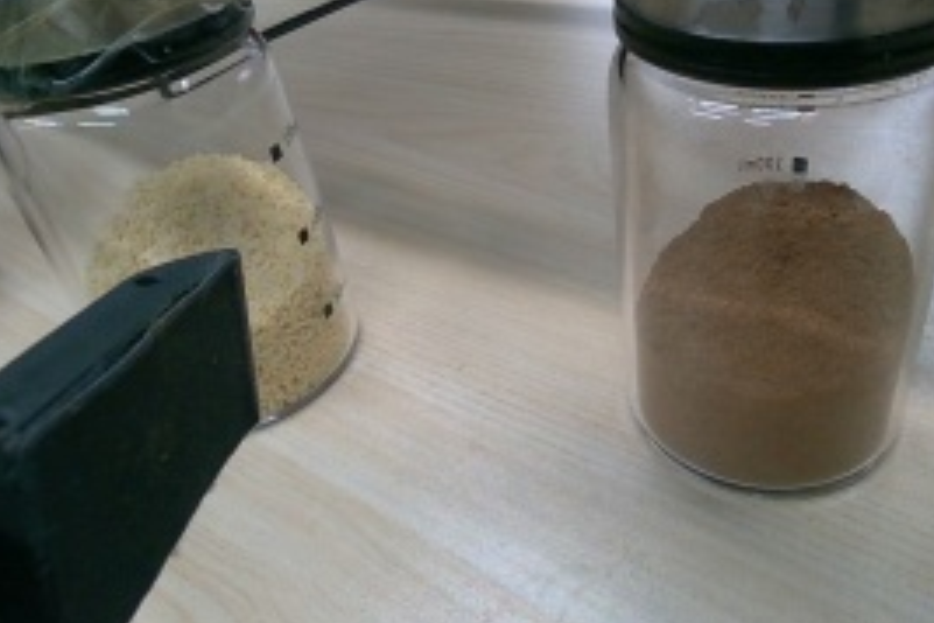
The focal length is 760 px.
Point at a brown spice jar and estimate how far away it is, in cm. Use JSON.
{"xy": [774, 295], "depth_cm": 12.4}
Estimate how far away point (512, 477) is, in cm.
16.2
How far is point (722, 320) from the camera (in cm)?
13.1
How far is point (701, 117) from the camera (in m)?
0.113
